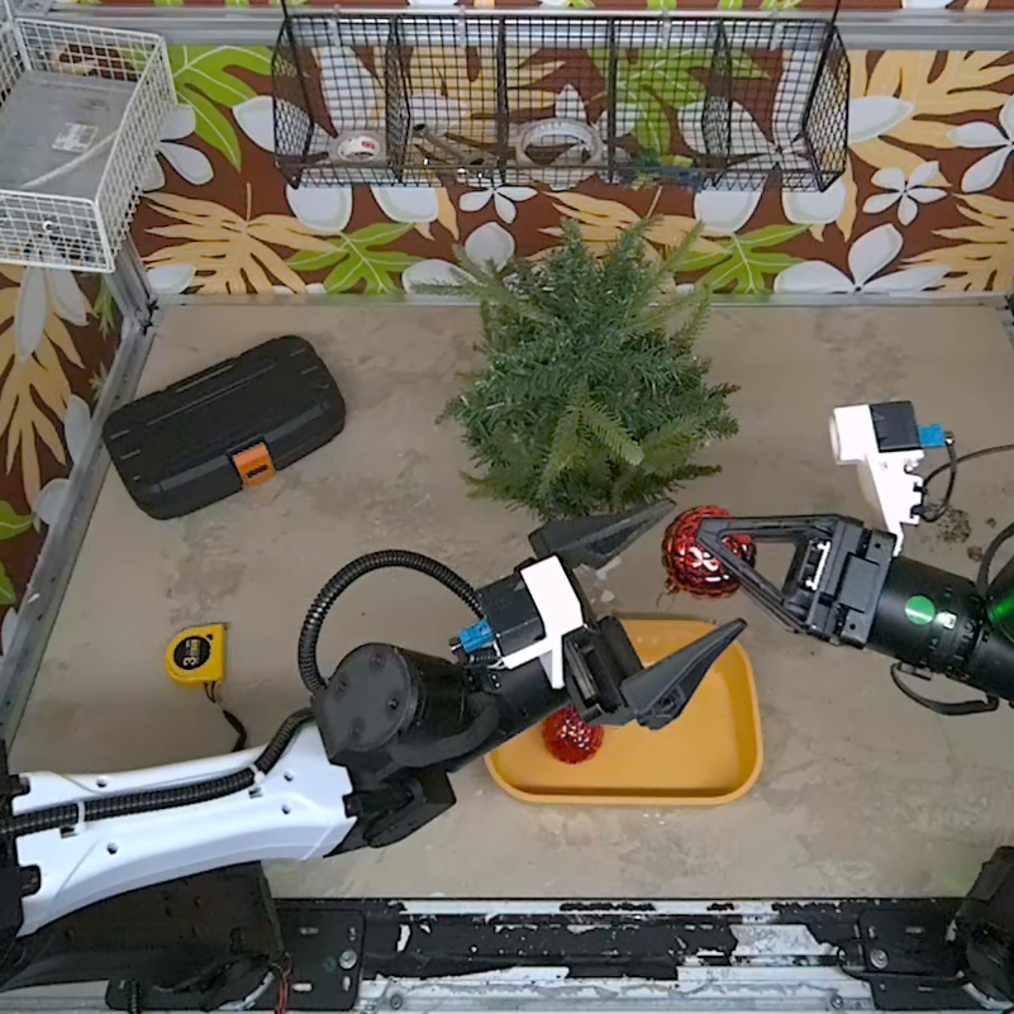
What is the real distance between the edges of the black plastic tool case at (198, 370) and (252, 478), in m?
0.15
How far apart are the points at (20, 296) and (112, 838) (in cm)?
71.5
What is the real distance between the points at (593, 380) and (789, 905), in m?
0.47
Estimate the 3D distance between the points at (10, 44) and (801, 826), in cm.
105.2
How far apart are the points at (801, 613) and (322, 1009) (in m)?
0.54
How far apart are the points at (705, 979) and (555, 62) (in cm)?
85.7
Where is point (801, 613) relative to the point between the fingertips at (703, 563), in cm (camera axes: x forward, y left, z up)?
-4.5, -4.5, -1.8
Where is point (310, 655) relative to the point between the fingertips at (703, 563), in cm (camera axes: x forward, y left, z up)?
-3.0, 22.1, -4.5
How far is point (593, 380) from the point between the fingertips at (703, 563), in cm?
27.2
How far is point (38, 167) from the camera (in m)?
0.85
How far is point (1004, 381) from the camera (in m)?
1.18
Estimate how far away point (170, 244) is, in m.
1.21
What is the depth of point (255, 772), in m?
0.51
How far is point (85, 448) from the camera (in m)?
1.13
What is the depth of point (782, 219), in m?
1.17
